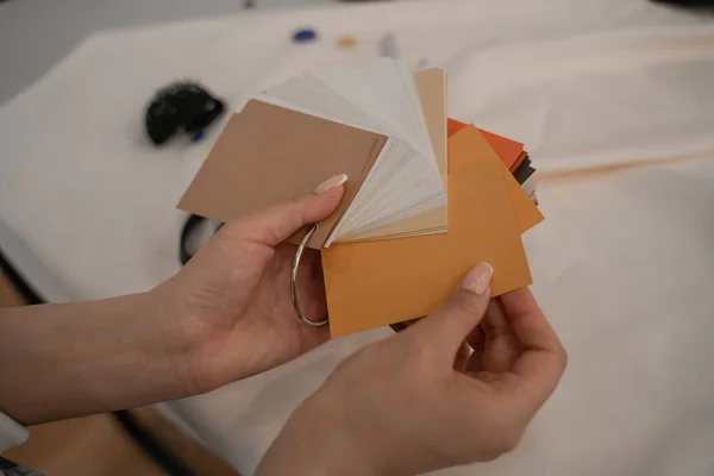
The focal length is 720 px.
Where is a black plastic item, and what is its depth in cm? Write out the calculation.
Location: (181, 111)
Edge pixels: (146, 124), (219, 99)
Size in pixels = sqrt((219 - 146)^2 + (124 - 99)^2) = 77 px
Physical size: about 4.6 cm
Depth = focal length * physical size / size in pixels = 720 * 4.6 / 77 = 43.0 cm
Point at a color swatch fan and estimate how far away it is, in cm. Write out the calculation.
Location: (389, 187)
Edge pixels: (225, 130), (525, 251)
Size in pixels = sqrt((525 - 225)^2 + (251 - 130)^2) = 323 px
Physical size: about 14.1 cm
Depth = focal length * physical size / size in pixels = 720 * 14.1 / 323 = 31.4 cm
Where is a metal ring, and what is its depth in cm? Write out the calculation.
Location: (294, 279)
Edge pixels: (305, 323), (307, 225)
Size in pixels = sqrt((307 - 305)^2 + (323 - 225)^2) = 98 px
Physical size: about 4.2 cm
Depth = focal length * physical size / size in pixels = 720 * 4.2 / 98 = 30.9 cm
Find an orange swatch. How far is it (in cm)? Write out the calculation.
Location: (432, 257)
Edge pixels: (330, 326), (520, 190)
Size in pixels = sqrt((520 - 330)^2 + (326 - 190)^2) = 234 px
Physical size: about 9.7 cm
Depth = focal length * physical size / size in pixels = 720 * 9.7 / 234 = 29.8 cm
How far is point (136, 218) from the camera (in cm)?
40.1
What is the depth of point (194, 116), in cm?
43.0
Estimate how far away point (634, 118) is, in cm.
40.7
